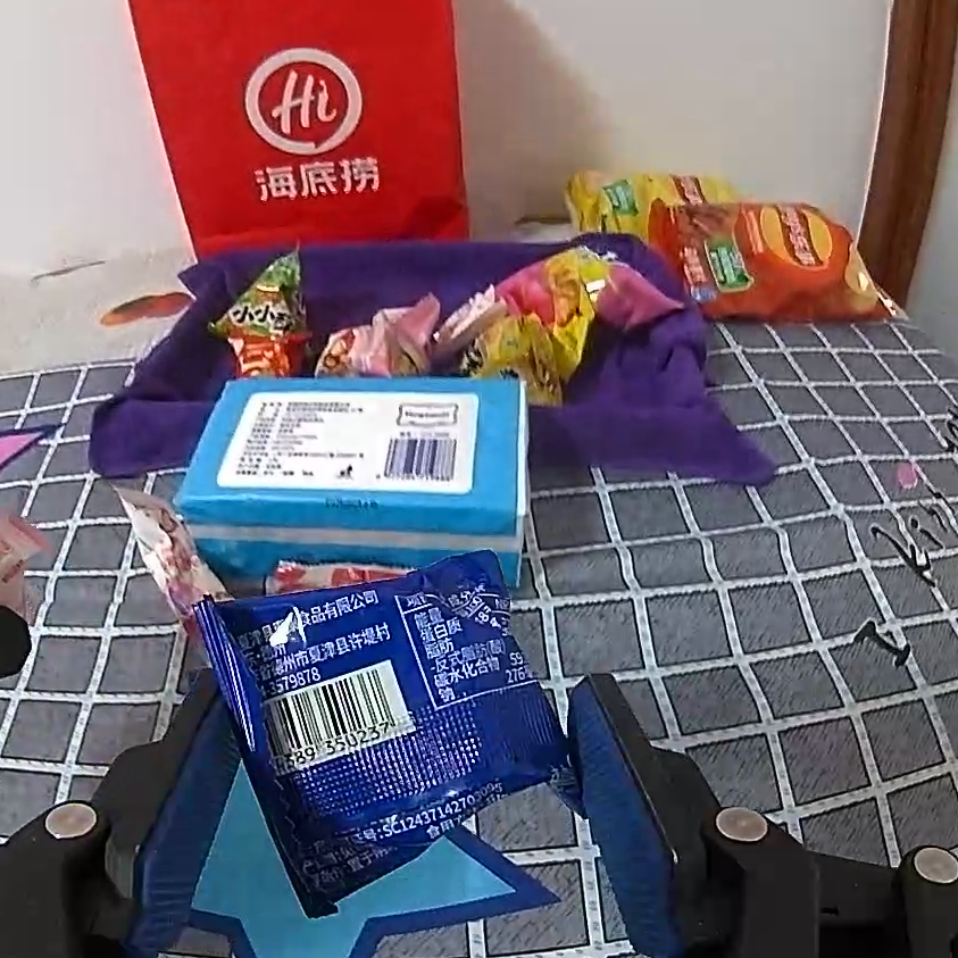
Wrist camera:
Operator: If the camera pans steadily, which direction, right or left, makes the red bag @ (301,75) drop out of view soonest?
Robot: right
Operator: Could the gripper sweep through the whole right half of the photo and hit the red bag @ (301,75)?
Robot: no
